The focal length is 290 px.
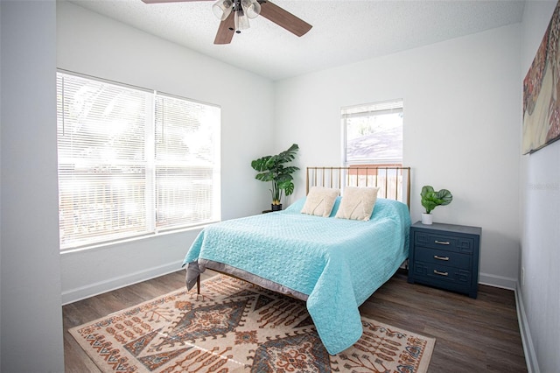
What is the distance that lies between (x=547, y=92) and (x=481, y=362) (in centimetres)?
164

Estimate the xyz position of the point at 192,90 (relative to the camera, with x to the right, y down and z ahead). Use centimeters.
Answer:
(-112, -123, 368)

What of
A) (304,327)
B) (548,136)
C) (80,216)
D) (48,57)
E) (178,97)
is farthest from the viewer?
(178,97)

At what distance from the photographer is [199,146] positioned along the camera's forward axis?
3822 mm

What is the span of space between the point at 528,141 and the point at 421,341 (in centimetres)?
163

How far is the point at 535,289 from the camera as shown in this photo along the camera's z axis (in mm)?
1783

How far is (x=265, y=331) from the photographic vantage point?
215cm

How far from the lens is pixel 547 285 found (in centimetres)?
144

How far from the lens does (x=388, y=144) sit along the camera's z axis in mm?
3854

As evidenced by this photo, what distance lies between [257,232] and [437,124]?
99.3 inches

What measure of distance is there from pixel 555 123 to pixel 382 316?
1.81m

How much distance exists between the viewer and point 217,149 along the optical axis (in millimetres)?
4062

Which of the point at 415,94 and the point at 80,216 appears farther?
the point at 415,94

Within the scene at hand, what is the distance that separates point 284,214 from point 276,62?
216cm

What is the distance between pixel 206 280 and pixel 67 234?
4.64 ft

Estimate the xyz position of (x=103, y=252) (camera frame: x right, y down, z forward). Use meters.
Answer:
(-1.78, 0.67, 2.90)

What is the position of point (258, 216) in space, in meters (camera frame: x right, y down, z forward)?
(-0.26, 0.36, 3.44)

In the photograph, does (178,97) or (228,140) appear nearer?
(178,97)

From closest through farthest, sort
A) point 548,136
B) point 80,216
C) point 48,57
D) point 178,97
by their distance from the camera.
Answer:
point 48,57 < point 548,136 < point 80,216 < point 178,97

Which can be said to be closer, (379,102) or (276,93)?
(379,102)

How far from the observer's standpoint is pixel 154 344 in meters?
1.98

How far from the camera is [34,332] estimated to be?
3.52 ft

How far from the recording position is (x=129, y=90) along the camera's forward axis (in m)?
3.09
